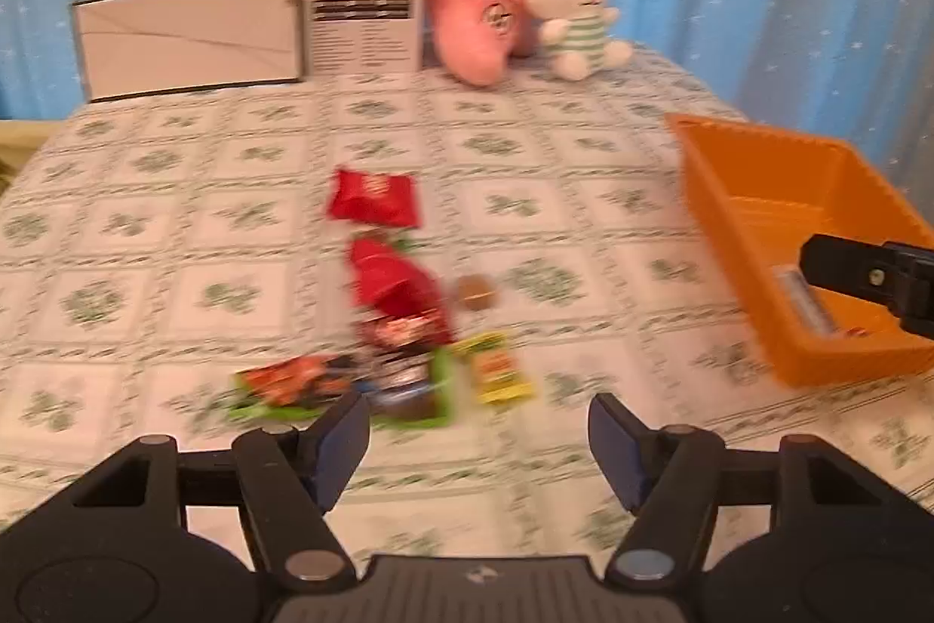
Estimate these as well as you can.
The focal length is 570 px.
### Which object is smaller, the white box near (190, 39) or the yellow bar, in terms of real physical size?
The yellow bar

### in the photo, does the pink plush near (480, 9) have to go down or up to get to the orange-and-green packet near (292, 387)?
Down

### What horizontal direction, left or right, takes the orange-and-green packet near (292, 387) to the small brown candy in this picture?
Right

